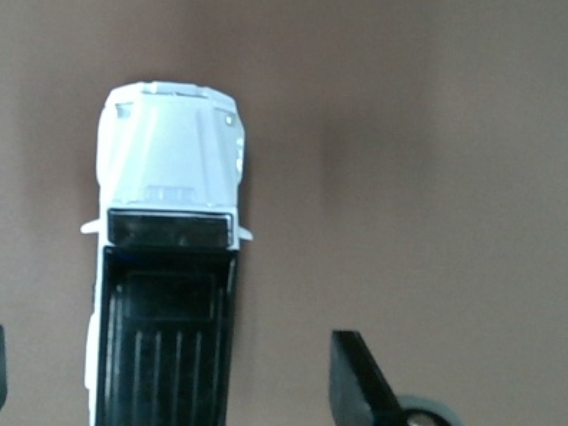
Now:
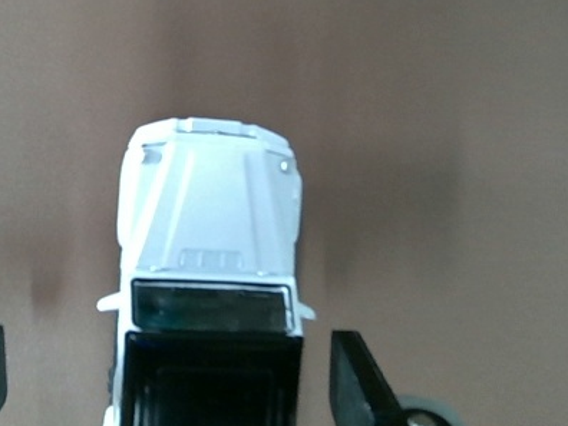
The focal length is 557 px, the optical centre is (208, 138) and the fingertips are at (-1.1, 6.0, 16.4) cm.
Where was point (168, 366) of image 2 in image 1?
[135, 271]
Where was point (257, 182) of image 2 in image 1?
[207, 133]
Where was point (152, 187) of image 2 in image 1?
[124, 137]
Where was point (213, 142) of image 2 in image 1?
[172, 101]
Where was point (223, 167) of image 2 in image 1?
[179, 121]
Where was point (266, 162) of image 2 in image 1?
[214, 117]
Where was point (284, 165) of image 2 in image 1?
[229, 119]
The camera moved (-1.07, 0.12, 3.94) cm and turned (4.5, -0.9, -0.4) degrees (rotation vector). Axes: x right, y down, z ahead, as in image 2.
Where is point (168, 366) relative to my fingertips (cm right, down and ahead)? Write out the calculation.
Same point in image 1: (135, 271)
Lens distortion: small
With the camera's turn undone = (135, 271) rotated by (-4.5, 0.9, 0.4) degrees = (141, 317)
Parallax in y = 317 − 366 = -49 px
Pixels from centre = 317 − 138 = 179 px
Depth = (focal length × move down − pixels from centre × move ahead) ÷ parallax = (557 × 0.12 − 179 × 3.94) ÷ (-49) = (66.84 − 705.26) ÷ (-49) = -638.42 ÷ (-49) = 13.0 cm
Right of the camera = (x − centre x) × depth ÷ focal length = (168 − 208) × 13.0 ÷ 557 = -0.9 cm
Down from the camera = (y − centre y) × depth ÷ focal length = (366 − 138) × 13.0 ÷ 557 = 5.3 cm
Offset = (right, down, depth) − fingertips = (-0.9, 5.3, 13.0) − (-1.1, 6.0, 16.4) = (0.2, -0.7, -3.4) cm
If I closed now, would that point be between the fingertips? maybe
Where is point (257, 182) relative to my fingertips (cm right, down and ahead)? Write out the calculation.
Same point in image 1: (207, 133)
Lens distortion: small
With the camera's turn undone = (207, 133) rotated by (-4.5, 0.9, 0.4) degrees = (216, 177)
Parallax in x = 216 − 257 = -41 px
Pixels from centre = 216 − 208 = 8 px
Depth = (focal length × move right − pixels from centre × move ahead) ÷ parallax = (557 × (-1.07) − 8 × 3.94) ÷ (-41) = (-595.99 − 31.52) ÷ (-41) = -627.51 ÷ (-41) = 15.3 cm
Right of the camera = (x − centre x) × depth ÷ focal length = (257 − 208) × 15.3 ÷ 557 = 1.3 cm
Down from the camera = (y − centre y) × depth ÷ focal length = (182 − 138) × 15.3 ÷ 557 = 1.2 cm
Offset = (right, down, depth) − fingertips = (1.3, 1.2, 15.3) − (-1.1, 6.0, 16.4) = (2.4, -4.8, -1.1) cm
If I closed now, would that point be between the fingertips? no
